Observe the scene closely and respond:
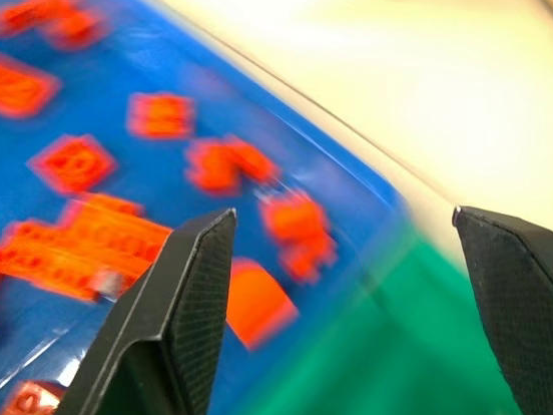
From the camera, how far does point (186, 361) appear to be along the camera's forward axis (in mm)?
65

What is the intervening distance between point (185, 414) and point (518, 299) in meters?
0.064

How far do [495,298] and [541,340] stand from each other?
16mm

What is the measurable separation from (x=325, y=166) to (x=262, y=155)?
46 millimetres

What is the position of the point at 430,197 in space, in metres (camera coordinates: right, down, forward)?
(0.103, -0.006, 0.261)

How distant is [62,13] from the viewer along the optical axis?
299 mm

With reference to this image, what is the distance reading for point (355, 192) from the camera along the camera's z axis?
0.673ft

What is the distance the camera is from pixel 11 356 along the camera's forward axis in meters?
0.194

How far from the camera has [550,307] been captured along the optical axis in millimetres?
64

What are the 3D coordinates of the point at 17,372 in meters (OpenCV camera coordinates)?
(-0.123, 0.079, 0.192)

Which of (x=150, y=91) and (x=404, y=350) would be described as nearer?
(x=404, y=350)

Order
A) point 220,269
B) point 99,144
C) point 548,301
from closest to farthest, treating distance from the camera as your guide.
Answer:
point 548,301
point 220,269
point 99,144

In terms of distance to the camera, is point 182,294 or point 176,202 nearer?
point 182,294

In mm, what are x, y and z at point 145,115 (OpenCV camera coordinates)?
(-87, -61, 262)

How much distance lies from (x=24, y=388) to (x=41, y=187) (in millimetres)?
113

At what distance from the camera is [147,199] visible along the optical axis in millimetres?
237

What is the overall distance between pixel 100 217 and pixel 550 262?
0.209m

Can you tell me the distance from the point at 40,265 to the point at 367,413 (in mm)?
175

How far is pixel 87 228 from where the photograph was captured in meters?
0.216

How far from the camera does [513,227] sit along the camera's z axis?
0.076 m

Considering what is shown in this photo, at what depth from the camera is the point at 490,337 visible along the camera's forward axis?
87 mm

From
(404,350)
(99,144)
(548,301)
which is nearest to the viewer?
(548,301)

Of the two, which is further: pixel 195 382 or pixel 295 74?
pixel 295 74
